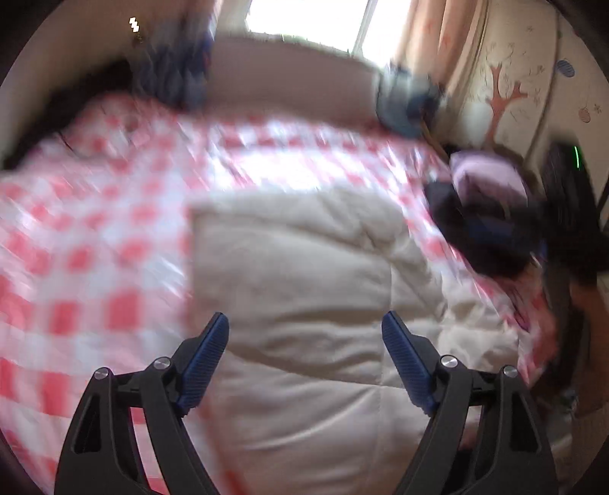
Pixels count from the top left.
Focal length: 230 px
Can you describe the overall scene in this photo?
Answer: A bed with a checked cover stands beneath a bright window with a curtain, and a puffy, pale garment or cover is in front of it. Two dark gripper fingers with blue pads reach in from the bottom, and another dark device with a small green light is at the right. The wall on the right has a tree-like decoration.
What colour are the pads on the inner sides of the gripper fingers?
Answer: The pads are blue.
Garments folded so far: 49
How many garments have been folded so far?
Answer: So far, 49 garments have been folded.
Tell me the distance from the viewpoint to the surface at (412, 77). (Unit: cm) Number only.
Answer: 96.5
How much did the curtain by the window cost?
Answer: The photo can't show what the curtain cost, so I can't tell.
